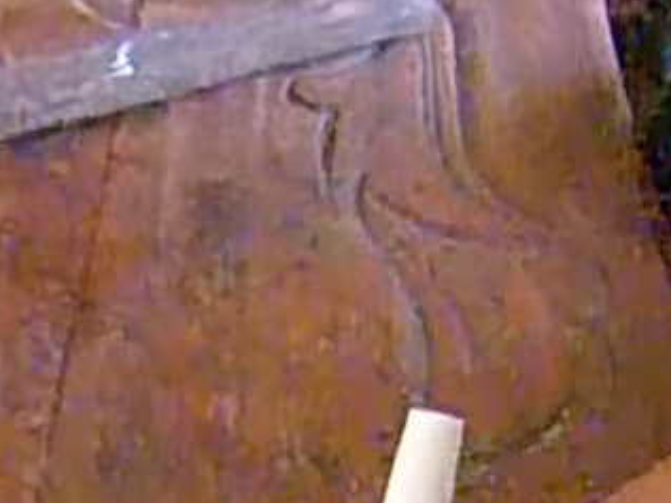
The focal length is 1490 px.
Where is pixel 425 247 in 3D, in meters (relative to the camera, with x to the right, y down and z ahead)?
(0.026, -0.002, 0.445)

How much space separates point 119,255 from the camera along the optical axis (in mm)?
435

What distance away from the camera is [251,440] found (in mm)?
384

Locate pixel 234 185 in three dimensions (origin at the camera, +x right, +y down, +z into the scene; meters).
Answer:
(-0.031, -0.020, 0.462)

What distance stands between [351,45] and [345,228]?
8.7 centimetres

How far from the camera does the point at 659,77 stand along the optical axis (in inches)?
24.69

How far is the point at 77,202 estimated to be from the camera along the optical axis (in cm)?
45.5

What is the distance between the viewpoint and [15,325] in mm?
413

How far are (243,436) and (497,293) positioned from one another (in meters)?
0.088

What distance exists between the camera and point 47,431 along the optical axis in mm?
386

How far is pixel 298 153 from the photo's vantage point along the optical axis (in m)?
0.476

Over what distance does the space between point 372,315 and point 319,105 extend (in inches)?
4.04

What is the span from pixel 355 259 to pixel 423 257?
2.0cm

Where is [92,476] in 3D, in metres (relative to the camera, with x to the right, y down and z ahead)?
(-0.061, 0.056, 0.377)

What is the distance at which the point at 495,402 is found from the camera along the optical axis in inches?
15.89

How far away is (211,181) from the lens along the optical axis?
0.463 m
